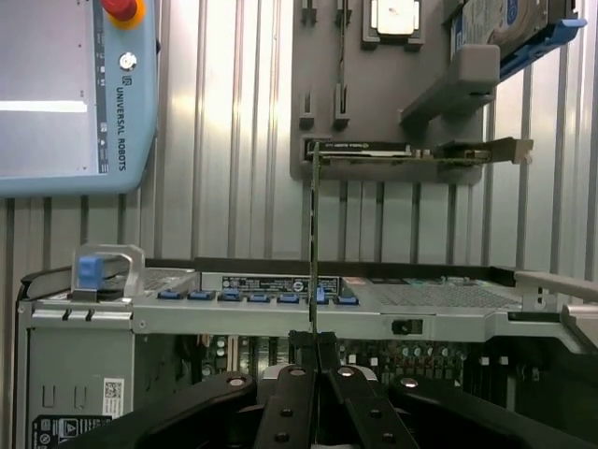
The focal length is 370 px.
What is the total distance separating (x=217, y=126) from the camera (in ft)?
1.292

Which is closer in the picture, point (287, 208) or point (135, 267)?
point (135, 267)

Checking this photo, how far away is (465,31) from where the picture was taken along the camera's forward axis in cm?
35.3

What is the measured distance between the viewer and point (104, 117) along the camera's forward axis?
354 mm

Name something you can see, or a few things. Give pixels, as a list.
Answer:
- ram (314, 235)

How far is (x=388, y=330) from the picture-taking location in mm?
232

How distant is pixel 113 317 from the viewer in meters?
0.229

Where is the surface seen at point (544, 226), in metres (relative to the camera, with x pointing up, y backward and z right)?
(0.002, -0.405, 0.273)

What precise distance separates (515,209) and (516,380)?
18.1 cm

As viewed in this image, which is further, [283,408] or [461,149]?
[461,149]

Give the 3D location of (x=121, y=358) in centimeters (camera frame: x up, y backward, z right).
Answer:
(-8.3, -23.2, -11.3)

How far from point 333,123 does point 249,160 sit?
97 mm

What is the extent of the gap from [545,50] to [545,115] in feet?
0.553

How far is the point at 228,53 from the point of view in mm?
394

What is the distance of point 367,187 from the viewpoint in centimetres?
40.0

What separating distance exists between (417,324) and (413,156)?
0.517 feet

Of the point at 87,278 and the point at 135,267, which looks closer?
the point at 87,278

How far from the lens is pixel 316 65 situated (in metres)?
0.387
